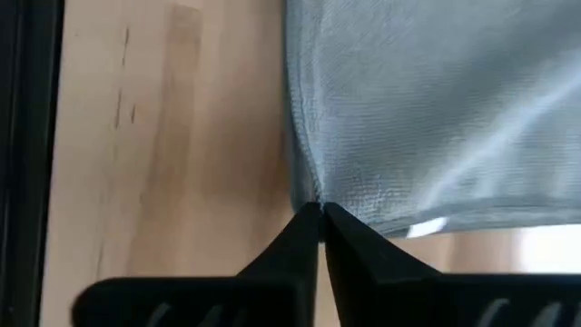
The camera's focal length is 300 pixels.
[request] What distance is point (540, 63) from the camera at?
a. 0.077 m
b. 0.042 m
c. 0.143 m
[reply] c
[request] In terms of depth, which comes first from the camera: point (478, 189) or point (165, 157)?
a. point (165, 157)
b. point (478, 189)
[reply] a
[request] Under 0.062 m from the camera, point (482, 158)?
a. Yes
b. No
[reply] b
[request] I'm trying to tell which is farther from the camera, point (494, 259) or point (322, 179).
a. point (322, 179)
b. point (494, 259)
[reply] b
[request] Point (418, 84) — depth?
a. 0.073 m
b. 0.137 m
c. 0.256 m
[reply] b
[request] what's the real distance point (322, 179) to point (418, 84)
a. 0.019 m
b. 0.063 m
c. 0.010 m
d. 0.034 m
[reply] b
